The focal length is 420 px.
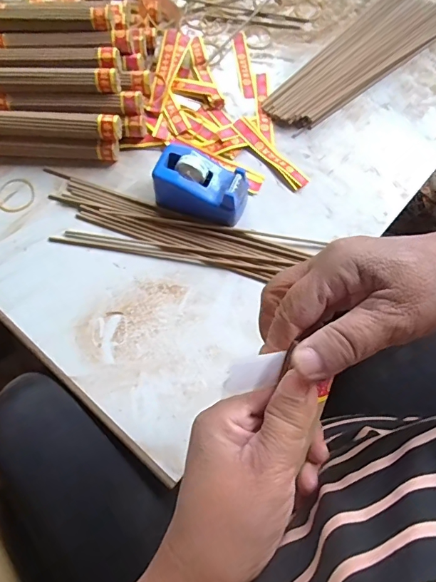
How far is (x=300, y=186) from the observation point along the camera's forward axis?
494mm

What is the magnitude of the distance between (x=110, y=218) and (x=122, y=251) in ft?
0.145

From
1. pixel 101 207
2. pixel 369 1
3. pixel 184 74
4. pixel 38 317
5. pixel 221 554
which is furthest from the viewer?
pixel 369 1

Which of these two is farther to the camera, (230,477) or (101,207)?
(101,207)

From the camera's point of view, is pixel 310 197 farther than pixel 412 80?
No

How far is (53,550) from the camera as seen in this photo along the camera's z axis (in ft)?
1.235

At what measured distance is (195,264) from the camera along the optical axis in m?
0.458

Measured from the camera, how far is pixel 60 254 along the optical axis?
0.462 m

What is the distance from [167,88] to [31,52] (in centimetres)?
16.2

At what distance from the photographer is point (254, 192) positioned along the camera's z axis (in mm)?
493

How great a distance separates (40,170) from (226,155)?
0.224 meters

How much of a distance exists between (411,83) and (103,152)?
41.3 centimetres

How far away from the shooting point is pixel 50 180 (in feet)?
1.632

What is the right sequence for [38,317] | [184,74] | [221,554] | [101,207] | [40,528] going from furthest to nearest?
[184,74] > [101,207] > [38,317] > [40,528] > [221,554]

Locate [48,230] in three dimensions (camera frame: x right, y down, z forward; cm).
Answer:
(-19.1, -6.8, 47.2)

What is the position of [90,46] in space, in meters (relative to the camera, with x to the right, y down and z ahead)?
(-0.149, -0.287, 0.492)

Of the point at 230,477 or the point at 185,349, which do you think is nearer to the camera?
the point at 230,477

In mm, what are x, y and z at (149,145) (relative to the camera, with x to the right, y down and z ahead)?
(-83, -176, 508)

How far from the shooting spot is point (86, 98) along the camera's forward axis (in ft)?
1.608

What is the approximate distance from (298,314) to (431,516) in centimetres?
10.7

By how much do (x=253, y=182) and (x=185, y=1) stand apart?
1.054 feet

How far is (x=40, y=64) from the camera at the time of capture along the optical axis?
0.488 metres

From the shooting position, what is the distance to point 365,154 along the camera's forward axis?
1.695ft
